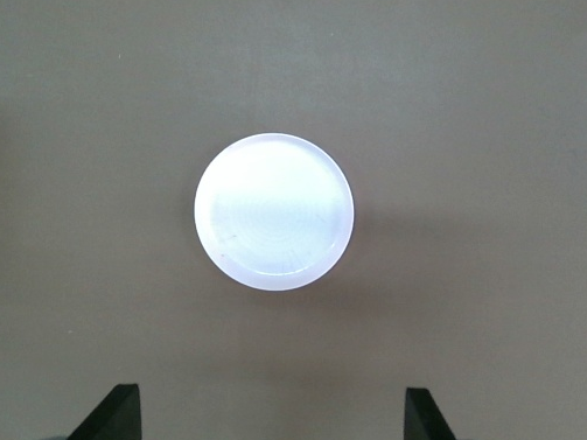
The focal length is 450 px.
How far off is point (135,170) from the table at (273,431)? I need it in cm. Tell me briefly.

About 38.0 centimetres, straight-line.

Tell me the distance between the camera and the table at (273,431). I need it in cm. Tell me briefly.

59.3 centimetres, roughly.

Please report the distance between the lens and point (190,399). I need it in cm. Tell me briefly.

It's about 59.2 centimetres away.

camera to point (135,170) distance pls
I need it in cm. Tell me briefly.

54.3 centimetres or so.

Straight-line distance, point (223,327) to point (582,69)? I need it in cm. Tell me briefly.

Around 51.6 centimetres.

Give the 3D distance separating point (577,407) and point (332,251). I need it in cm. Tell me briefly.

I get 38.4 centimetres.

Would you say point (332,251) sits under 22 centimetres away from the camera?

No.

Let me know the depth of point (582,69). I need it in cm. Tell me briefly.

Close to 49.3 centimetres.

